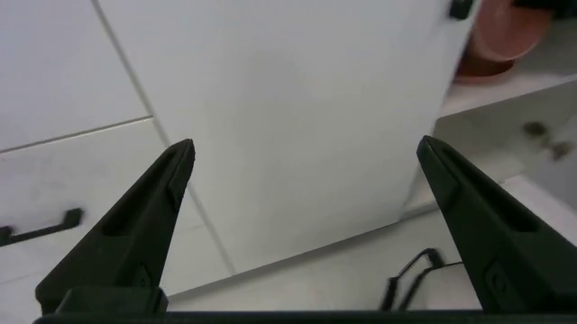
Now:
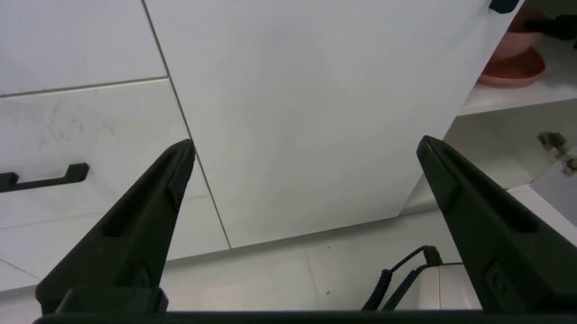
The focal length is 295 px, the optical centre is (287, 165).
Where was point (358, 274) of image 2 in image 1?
[366, 285]
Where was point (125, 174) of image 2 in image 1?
hidden
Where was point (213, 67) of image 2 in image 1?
[193, 103]
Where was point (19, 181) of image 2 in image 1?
[15, 233]
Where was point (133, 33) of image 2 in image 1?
[114, 81]
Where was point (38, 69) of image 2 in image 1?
[26, 124]
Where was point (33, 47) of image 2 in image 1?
[20, 104]
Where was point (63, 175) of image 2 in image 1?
[59, 222]
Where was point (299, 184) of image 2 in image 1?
[294, 202]
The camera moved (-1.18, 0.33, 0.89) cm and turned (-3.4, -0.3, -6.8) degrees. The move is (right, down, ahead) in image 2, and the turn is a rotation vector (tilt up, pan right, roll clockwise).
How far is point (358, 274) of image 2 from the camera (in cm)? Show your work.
Same point in image 1: (366, 285)
Lens distortion: small
Without the rotation = (366, 285) rotated by (3.4, 0.3, 6.8) degrees = (352, 274)
Disparity in x = 352 - 358 = -6 px, too small to triangulate
Estimated depth ~ 69.0 cm
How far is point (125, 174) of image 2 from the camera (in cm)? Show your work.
Same point in image 1: hidden, so can't triangulate
Estimated depth ~ 36.7 cm
